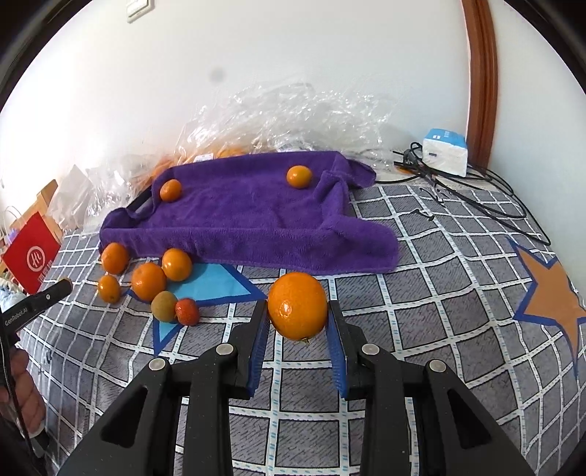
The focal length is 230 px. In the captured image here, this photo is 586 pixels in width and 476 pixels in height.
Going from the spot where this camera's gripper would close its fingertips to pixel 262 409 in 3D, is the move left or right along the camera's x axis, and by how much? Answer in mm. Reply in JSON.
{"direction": "left", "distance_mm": 23}

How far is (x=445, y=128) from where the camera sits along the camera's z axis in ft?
1.336

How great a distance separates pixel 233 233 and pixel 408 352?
0.171 m

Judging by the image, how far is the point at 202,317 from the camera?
176 millimetres

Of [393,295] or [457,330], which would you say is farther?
[393,295]

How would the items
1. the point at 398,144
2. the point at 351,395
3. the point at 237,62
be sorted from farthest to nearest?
the point at 398,144 → the point at 237,62 → the point at 351,395

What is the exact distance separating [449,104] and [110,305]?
732 millimetres

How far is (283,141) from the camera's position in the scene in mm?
365

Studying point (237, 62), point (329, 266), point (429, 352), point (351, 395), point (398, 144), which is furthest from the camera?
point (398, 144)

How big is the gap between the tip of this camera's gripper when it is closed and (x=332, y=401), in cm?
6.3

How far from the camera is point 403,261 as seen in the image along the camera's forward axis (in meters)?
0.193

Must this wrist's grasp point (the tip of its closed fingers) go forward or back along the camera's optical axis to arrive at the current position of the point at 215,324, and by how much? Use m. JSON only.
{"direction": "forward", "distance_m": 0.040}

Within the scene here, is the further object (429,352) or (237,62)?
(237,62)

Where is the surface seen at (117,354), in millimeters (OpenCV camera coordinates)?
(-165, 97, 141)

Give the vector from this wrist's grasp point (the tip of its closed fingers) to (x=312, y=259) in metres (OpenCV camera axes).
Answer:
(0.012, -0.027, 0.063)

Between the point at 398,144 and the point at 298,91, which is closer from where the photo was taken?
the point at 298,91

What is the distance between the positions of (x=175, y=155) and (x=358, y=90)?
425mm

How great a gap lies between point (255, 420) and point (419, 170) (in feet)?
1.295

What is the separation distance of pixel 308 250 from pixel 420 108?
0.470 meters

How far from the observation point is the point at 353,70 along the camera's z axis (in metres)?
0.355

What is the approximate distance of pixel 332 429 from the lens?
0.102 metres

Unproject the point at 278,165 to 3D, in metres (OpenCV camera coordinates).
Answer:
(-0.030, -0.134, 0.343)

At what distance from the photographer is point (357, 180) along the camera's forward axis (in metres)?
0.305

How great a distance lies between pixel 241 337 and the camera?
0.083 metres

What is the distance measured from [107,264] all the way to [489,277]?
422 millimetres

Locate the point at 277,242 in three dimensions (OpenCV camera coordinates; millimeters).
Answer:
(-17, -5, 191)

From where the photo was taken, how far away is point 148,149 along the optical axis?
1.565 ft
